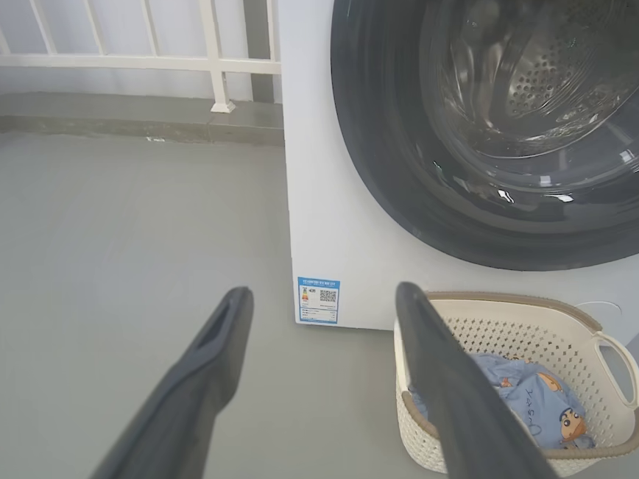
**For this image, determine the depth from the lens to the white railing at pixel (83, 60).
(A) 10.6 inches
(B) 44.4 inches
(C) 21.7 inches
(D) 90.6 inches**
(B) 44.4 inches

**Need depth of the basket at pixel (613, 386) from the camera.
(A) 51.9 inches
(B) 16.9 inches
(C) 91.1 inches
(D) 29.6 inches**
(B) 16.9 inches

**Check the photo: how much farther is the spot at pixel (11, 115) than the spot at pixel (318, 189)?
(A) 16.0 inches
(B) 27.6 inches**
(B) 27.6 inches

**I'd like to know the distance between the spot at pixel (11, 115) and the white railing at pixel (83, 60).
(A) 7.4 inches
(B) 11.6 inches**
(B) 11.6 inches

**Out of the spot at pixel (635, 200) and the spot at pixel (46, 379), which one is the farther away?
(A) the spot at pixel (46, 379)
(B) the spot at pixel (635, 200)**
(A) the spot at pixel (46, 379)

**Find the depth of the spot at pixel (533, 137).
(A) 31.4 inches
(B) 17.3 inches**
(B) 17.3 inches

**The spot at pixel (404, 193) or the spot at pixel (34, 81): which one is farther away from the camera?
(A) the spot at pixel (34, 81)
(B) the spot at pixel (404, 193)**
(A) the spot at pixel (34, 81)

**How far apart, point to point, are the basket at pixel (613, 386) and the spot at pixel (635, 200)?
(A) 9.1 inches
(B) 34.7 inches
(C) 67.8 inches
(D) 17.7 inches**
(A) 9.1 inches

